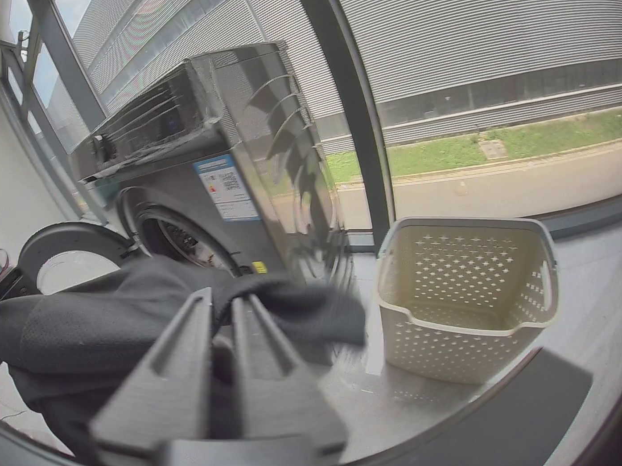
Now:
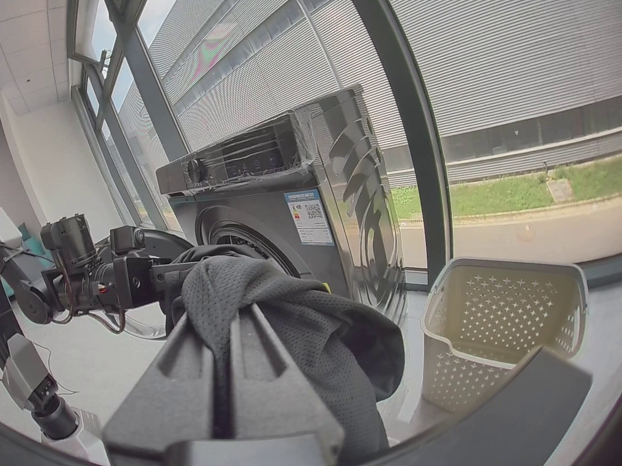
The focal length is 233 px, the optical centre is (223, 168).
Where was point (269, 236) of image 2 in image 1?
[190, 216]
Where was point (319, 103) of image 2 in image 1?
[230, 53]
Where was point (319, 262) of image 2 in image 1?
[248, 239]
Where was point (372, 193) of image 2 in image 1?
[304, 154]
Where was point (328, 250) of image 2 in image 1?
[254, 224]
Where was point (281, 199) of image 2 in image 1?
[191, 171]
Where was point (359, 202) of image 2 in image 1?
[289, 163]
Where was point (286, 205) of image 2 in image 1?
[199, 177]
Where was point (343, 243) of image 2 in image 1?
[270, 213]
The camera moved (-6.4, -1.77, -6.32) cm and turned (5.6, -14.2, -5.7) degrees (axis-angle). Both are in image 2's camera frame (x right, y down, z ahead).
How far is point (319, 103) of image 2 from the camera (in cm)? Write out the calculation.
Match in image 1: (230, 53)
Lens distortion: too large to triangulate
Estimated depth ≈ 36.9 cm
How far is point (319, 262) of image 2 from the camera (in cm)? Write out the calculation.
Match in image 1: (248, 239)
Lens distortion: too large to triangulate
Estimated depth ≈ 38.6 cm
